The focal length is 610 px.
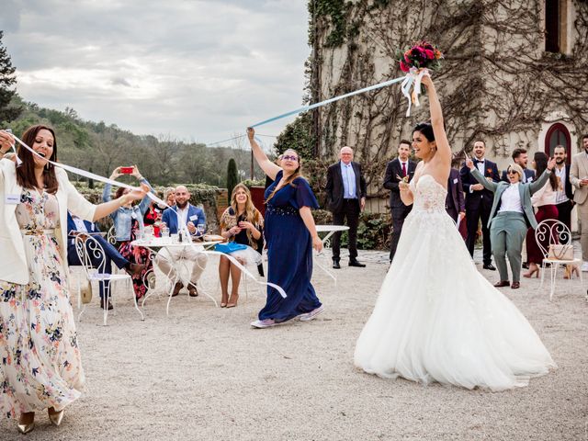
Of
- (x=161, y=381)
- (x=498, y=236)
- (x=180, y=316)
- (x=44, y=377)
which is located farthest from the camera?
(x=498, y=236)

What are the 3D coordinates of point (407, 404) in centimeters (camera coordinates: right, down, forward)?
(73, 118, 392)

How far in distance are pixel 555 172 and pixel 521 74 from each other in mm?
4841

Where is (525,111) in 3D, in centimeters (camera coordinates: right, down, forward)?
(522, -245, 1377)

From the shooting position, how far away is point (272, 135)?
17031 millimetres

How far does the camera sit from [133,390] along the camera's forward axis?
4.29 meters

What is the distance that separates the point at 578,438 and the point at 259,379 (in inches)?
84.8

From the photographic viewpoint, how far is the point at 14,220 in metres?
3.46

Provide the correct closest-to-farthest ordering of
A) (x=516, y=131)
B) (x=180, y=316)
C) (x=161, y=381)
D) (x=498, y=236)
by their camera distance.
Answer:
(x=161, y=381) → (x=180, y=316) → (x=498, y=236) → (x=516, y=131)

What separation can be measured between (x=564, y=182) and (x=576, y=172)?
0.44 m

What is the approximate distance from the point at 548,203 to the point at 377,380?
6.54m

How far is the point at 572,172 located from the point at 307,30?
914 centimetres

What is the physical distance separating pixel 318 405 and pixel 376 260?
25.4ft

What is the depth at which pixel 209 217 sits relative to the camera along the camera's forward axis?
16.6 meters

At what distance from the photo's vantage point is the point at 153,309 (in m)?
7.61

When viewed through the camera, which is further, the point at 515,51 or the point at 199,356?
the point at 515,51

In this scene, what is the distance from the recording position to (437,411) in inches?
149

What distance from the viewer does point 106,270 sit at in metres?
7.57

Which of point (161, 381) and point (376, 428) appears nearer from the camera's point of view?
point (376, 428)

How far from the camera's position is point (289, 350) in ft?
17.7

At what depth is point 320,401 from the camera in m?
4.00

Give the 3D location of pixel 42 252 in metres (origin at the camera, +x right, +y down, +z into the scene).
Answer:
(-1.47, 0.19, 3.59)
